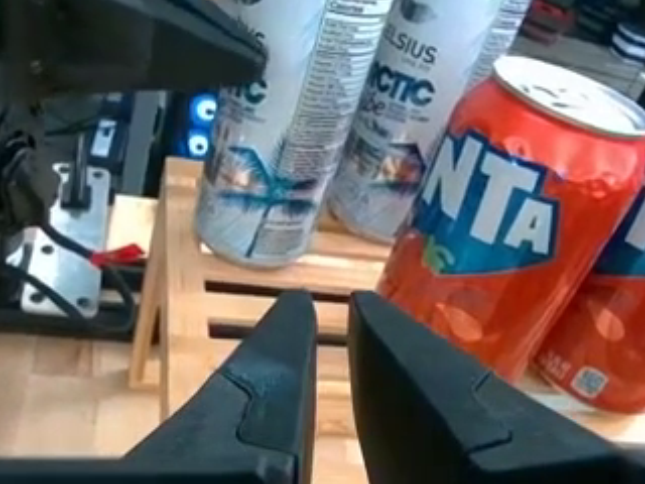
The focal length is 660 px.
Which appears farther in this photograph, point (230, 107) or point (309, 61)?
point (230, 107)

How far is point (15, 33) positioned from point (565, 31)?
567.8cm

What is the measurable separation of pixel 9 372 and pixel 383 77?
298mm

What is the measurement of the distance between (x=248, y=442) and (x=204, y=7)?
0.590 ft

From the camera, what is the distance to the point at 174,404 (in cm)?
22.2

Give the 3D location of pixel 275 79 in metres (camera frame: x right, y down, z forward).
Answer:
(-0.018, -0.060, 0.241)

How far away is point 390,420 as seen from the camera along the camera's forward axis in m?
0.08

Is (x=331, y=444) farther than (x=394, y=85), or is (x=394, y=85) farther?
(x=394, y=85)

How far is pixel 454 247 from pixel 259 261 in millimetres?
97

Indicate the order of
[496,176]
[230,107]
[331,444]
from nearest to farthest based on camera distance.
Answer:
[496,176]
[331,444]
[230,107]

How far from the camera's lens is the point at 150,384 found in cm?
43.0

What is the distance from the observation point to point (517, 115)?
0.20m

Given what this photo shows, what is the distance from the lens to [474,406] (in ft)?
0.23

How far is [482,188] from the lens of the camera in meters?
0.21

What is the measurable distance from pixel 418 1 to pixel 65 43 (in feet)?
0.49

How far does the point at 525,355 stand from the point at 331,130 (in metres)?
0.11

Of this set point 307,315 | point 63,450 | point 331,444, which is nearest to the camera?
point 307,315

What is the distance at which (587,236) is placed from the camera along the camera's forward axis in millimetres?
209

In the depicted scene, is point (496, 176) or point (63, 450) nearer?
point (496, 176)

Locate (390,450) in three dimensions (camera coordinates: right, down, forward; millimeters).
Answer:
(8, 26, 83)

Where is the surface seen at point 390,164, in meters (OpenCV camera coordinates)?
(0.032, -0.037, 0.313)

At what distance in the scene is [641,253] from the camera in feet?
0.79

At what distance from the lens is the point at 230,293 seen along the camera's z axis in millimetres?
282
